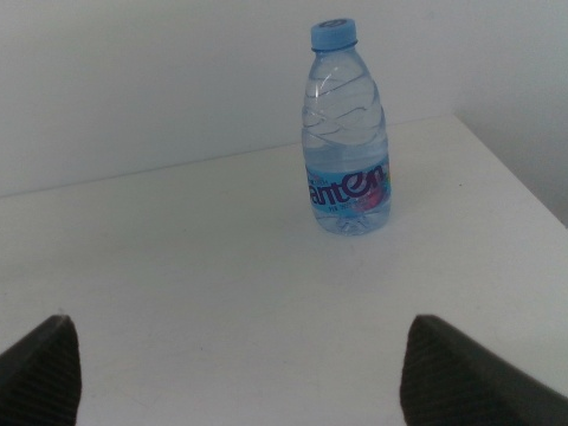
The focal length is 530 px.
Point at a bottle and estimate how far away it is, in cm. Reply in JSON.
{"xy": [346, 142], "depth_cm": 39.6}
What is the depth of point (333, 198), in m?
0.420
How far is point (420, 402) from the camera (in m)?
0.109
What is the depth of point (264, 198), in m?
0.530
